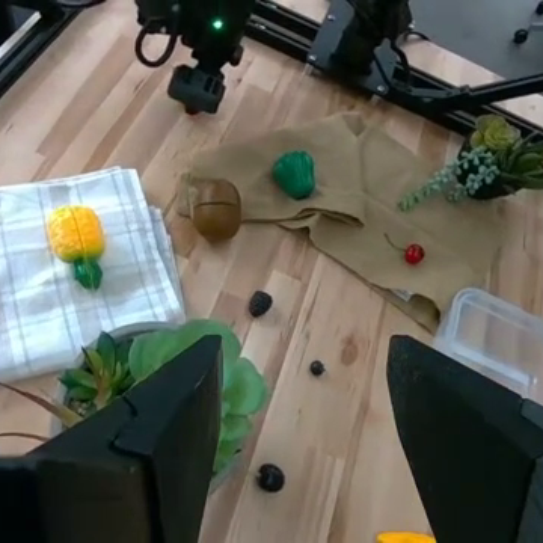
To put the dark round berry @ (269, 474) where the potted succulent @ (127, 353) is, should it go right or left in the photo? Left.
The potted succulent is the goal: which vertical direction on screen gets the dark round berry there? Up.
